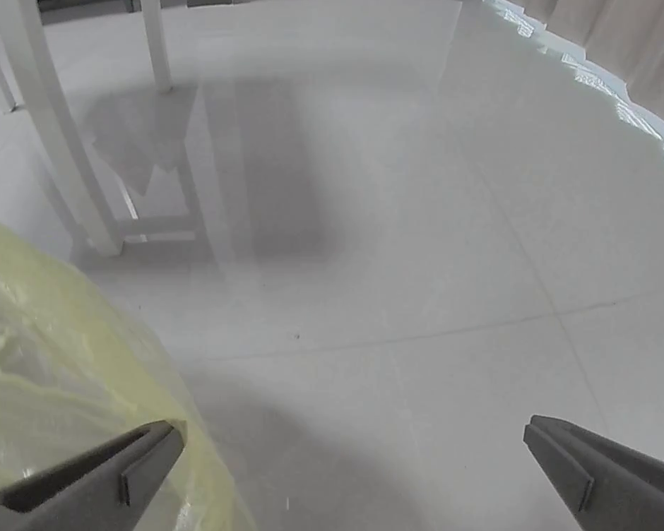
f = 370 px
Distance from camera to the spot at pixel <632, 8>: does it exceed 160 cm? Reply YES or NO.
NO.
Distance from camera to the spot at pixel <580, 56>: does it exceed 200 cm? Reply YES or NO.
NO.
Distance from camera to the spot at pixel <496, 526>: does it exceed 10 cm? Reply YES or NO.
YES.
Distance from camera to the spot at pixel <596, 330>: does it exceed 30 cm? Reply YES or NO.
YES.
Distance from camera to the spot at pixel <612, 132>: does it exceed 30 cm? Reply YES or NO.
YES.
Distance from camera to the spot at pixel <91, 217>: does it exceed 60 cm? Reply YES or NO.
NO.
